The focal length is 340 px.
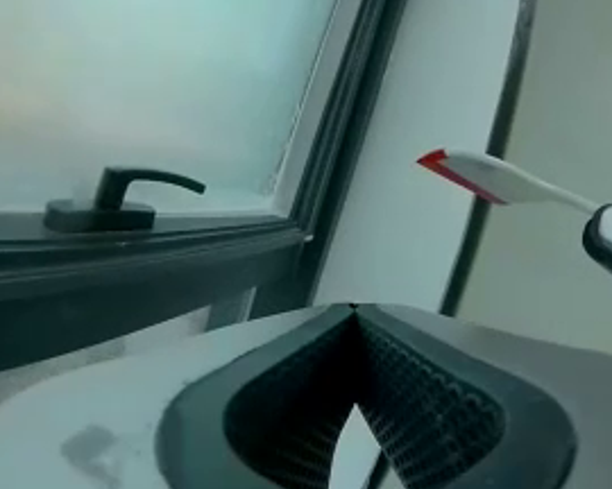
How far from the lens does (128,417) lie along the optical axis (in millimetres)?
66

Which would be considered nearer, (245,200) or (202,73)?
(202,73)

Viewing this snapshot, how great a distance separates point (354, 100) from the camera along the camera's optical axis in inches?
24.53

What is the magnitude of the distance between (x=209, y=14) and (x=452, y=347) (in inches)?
16.73

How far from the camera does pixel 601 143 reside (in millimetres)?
483

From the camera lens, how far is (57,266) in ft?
0.907

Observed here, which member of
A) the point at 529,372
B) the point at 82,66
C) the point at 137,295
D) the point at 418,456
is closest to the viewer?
the point at 529,372

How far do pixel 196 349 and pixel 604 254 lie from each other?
0.171 meters

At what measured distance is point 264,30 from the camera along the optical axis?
1.441ft

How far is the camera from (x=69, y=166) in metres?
0.296

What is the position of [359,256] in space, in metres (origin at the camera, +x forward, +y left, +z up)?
(0.702, -0.106, -0.027)

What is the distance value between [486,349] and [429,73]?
2.175ft

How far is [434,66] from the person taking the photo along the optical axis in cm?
59.1

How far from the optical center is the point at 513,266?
0.583 meters

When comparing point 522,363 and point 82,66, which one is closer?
point 522,363

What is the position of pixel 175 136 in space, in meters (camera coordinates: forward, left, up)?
(0.397, 0.162, 0.124)

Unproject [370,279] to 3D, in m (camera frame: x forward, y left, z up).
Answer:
(0.698, -0.128, -0.073)

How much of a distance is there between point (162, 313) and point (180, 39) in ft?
1.048

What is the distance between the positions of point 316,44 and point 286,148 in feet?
0.696

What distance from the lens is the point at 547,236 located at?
1.807 ft

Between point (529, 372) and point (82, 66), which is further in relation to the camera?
point (82, 66)

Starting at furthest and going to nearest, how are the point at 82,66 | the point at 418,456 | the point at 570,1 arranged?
1. the point at 570,1
2. the point at 82,66
3. the point at 418,456

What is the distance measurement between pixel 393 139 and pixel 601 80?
44.0 cm
